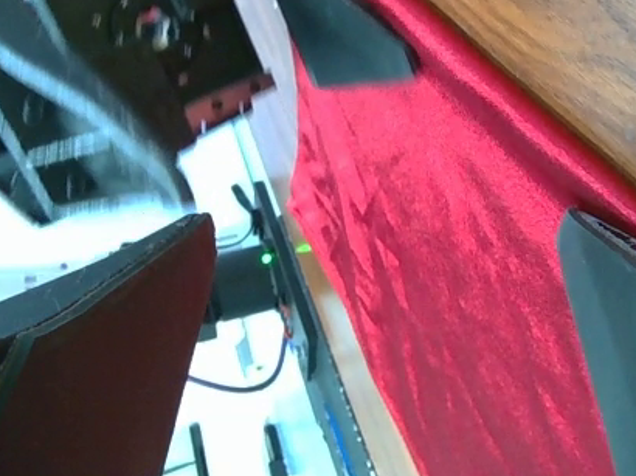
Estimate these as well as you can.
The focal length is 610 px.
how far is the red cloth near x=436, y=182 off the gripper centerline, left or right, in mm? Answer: 18 to the right
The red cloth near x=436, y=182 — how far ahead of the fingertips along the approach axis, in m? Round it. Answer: 0.05
